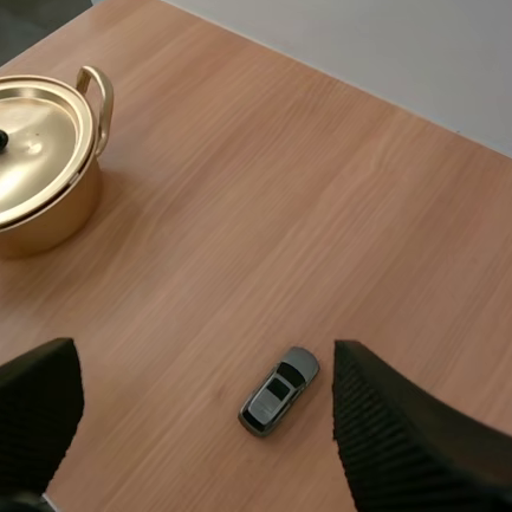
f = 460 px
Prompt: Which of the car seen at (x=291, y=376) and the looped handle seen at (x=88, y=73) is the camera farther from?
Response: The looped handle is deeper.

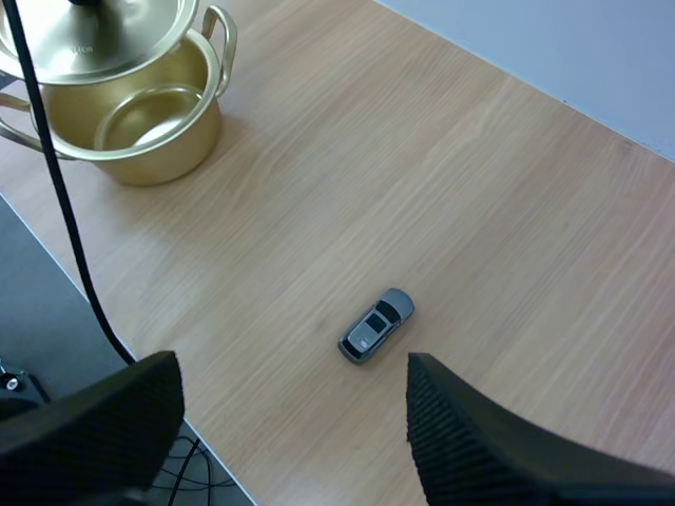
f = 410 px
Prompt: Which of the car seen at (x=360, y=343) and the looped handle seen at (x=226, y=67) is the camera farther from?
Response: The looped handle is deeper.

